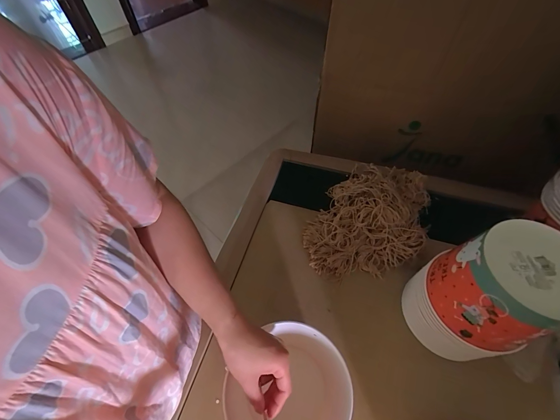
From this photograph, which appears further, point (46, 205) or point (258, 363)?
point (258, 363)

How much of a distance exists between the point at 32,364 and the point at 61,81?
21.2cm

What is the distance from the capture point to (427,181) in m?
0.677

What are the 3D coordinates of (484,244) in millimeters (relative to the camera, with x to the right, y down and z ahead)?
(259, 44, 352)

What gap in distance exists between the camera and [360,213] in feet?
1.837

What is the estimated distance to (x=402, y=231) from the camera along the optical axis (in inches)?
21.49

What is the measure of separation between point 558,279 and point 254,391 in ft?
1.259

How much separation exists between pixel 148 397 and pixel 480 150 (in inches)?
35.51

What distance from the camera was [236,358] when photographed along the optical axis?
1.039 feet

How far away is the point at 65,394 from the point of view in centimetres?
23.7

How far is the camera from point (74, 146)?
22.7 centimetres

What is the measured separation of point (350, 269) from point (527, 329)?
283mm

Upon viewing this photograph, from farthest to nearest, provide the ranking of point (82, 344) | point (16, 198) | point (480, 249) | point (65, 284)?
1. point (480, 249)
2. point (82, 344)
3. point (65, 284)
4. point (16, 198)

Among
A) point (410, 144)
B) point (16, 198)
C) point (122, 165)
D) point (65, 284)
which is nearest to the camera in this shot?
point (16, 198)

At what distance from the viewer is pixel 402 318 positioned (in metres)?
0.521

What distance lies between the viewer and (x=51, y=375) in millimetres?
214

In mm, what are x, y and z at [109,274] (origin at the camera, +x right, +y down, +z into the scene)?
(-152, 58, 247)

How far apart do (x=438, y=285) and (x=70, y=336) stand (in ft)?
1.491

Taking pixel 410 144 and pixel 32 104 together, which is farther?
pixel 410 144

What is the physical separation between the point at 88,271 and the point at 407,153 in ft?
2.516

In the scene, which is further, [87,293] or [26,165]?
[87,293]

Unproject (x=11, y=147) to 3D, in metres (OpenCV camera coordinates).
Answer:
(-0.177, -0.041, 0.183)

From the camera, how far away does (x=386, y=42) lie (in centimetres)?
79.0
